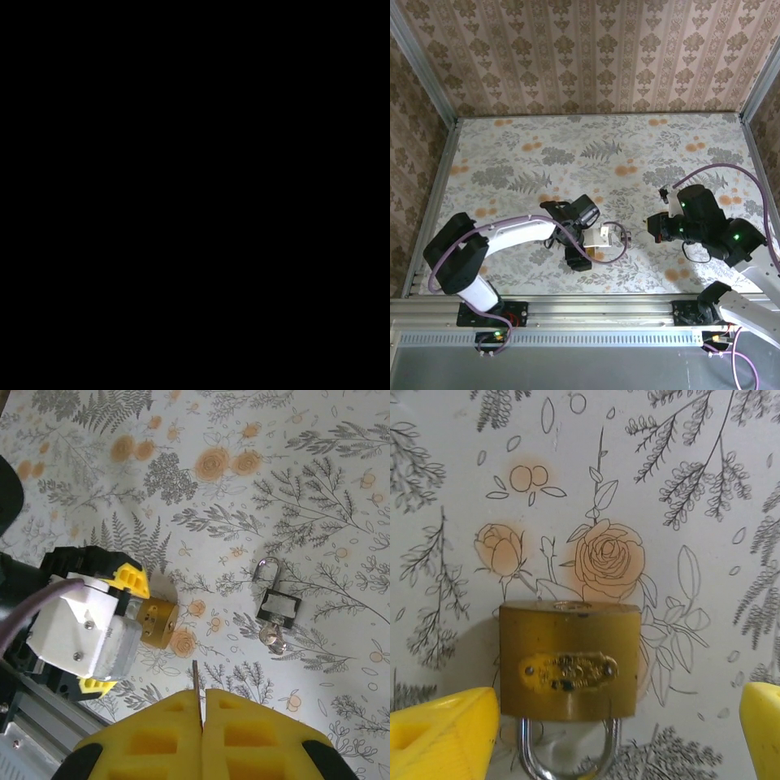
Q1. Estimate the distance between the camera and the point at <741, 535>.
Options: 11.5 cm | 21.2 cm | 6.2 cm
A1. 11.5 cm

Q2. Estimate how far from the lens the table @ <757, 487> is.
Options: 50.7 cm | 18.5 cm | 30.6 cm | 11.2 cm
A2. 11.2 cm

Q3. I need the actual distance from the table @ <757, 487> to the shackle @ <525, 755>, not the on-screen one.
Options: 13.3 cm | 7.2 cm
A3. 13.3 cm

Q4. Depth estimate for the padlock @ <569, 671>, please.
Options: 10.5 cm | 20.9 cm | 41.5 cm | 82.5 cm
A4. 10.5 cm

Q5. Let me know the depth of the shackle @ <525, 755>.
Options: 12.1 cm | 18.9 cm | 7.7 cm
A5. 12.1 cm

Q6. what depth is the point at <670, 614> at
Options: 6.7 cm | 12.0 cm | 38.6 cm | 21.5 cm
A6. 12.0 cm

